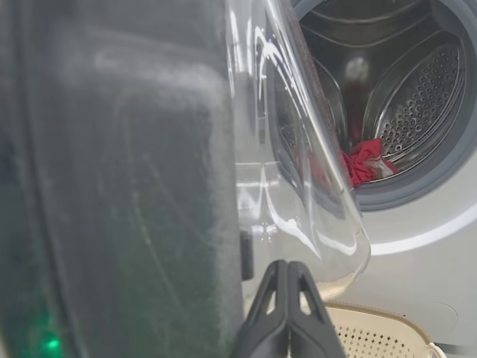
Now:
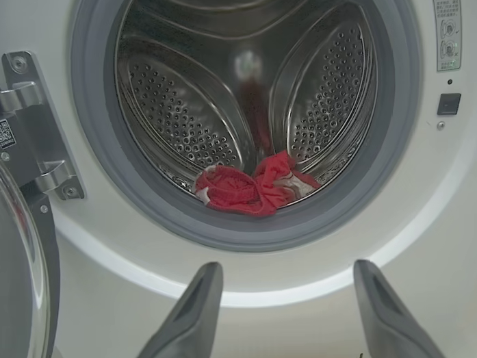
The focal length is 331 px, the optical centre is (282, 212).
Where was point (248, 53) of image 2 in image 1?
[360, 59]
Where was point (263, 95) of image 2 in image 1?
[363, 95]
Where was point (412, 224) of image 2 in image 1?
[468, 211]
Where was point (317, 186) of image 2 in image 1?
[396, 171]
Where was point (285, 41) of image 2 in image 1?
[391, 53]
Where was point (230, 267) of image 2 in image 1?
[319, 217]
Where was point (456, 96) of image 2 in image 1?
out of view
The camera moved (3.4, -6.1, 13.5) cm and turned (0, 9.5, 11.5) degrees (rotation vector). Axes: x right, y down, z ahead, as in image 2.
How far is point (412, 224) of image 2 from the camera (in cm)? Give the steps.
In image 1: (468, 211)
Lens distortion: small
Corrected for the turn = (468, 211) rotated by (0, -9.5, -11.5) degrees = (398, 182)
Shift in y = 182 - 224 = -42 px
Pixels from centre = 182 - 212 = -30 px
Depth = (focal length × move down - pixels from centre × move ahead) / shift = (331 × (-6.1) - (-30) × 13.5) / (-42) = (-2019.1 - (-405)) / (-42) = -1614.1 / (-42) = 38.4 cm
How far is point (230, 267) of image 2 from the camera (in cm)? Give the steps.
In image 1: (319, 217)
Lens distortion: small
Corrected for the turn = (319, 217) rotated by (0, -9.5, -11.5) degrees = (265, 215)
Shift in y = 215 - 267 = -52 px
Pixels from centre = 215 - 212 = 3 px
Depth = (focal length × move down - pixels from centre × move ahead) / shift = (331 × (-6.1) - 3 × 13.5) / (-52) = (-2019.1 - 40.5) / (-52) = -2059.6 / (-52) = 39.6 cm
